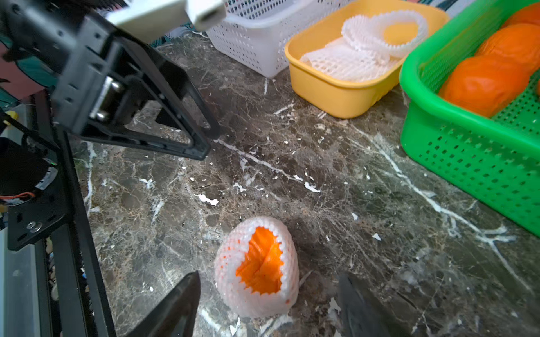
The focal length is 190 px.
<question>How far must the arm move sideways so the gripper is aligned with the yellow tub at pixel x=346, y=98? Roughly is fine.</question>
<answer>That's 0.10 m to the right.</answer>
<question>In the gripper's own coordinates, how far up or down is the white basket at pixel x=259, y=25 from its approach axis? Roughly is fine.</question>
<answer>Move the gripper 0.14 m up.</answer>
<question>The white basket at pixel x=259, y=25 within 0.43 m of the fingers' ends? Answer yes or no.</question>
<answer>yes</answer>
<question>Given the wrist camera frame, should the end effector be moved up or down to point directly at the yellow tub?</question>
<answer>Shift up.</answer>
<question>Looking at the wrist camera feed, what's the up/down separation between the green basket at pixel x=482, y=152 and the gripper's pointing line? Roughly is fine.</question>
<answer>Nudge it 0.03 m up.</answer>
